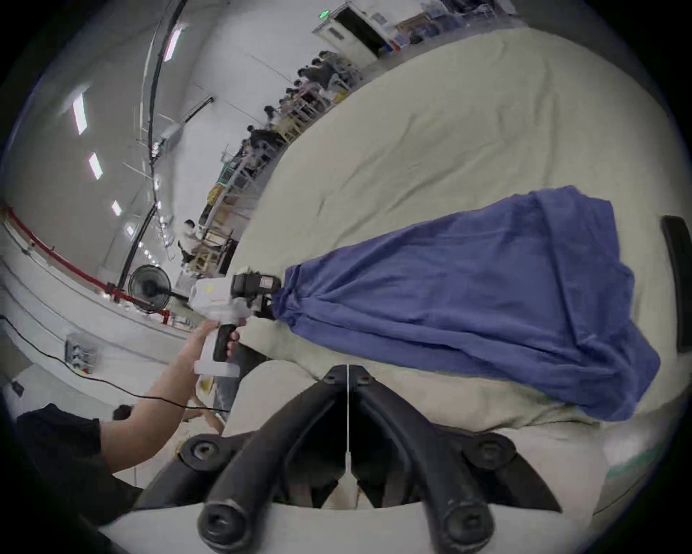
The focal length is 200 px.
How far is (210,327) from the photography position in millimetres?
341

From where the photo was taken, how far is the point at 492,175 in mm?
210

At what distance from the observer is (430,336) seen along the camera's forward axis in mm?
198

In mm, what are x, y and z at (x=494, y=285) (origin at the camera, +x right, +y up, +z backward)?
(153, -9, -174)

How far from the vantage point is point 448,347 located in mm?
187

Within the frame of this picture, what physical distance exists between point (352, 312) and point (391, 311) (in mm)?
63

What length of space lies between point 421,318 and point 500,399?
0.124 metres

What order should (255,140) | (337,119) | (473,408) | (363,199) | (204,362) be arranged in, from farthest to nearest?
(255,140) > (337,119) > (363,199) > (204,362) > (473,408)

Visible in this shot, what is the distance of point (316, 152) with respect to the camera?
0.779 m

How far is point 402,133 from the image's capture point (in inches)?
15.40

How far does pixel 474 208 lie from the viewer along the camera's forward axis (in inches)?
8.66

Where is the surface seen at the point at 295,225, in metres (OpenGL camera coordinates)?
(-0.150, 0.155, -0.586)

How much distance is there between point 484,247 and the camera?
0.641 feet

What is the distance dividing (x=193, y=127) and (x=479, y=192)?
11725mm

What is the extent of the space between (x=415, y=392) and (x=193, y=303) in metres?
0.413

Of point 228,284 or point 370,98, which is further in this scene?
point 370,98

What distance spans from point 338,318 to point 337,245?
15.6 cm

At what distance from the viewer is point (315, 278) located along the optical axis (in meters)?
0.379

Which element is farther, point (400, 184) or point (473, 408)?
point (400, 184)

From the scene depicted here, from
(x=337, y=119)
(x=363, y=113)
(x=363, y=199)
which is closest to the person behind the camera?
(x=363, y=199)

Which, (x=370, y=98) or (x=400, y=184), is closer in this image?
(x=400, y=184)

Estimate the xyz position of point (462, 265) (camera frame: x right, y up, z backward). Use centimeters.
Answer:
(13.4, 1.3, -20.9)

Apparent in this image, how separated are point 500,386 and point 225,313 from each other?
0.424 meters
